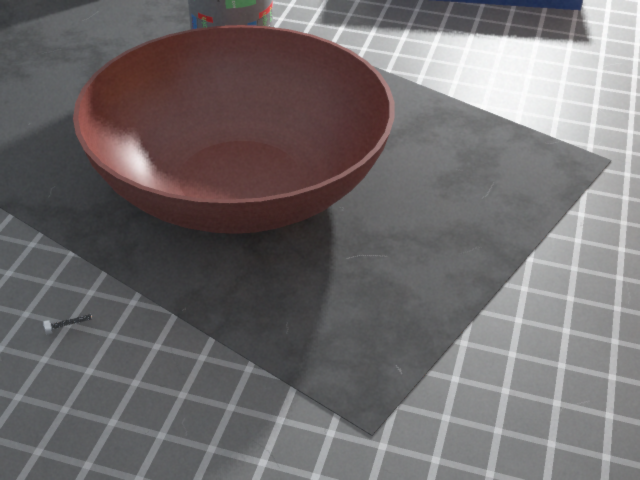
Input: Looking at this photo, is point (399, 96) or the bolt at (64, 323) farther from where the picture was taken? Reply in plain English.
Output: The farther one is point (399, 96).
Input: How far is point (89, 70) from me, looking through this camera? No need to be exact. Reply in plain English.
Output: Roughly 687 mm from the viewpoint.
Input: what is distance of point (303, 327) to the camera
No need to be exact. Reply in plain English.
Output: About 493 mm.
Input: How far from the camera would you say the bowl at (234, 126) is? No need to be exact. Reply in plain English.
Output: Depth: 624 mm.
Input: Depth of point (214, 108) from the viewer? No need to be exact. Reply in plain English.
Output: 625 mm or so.
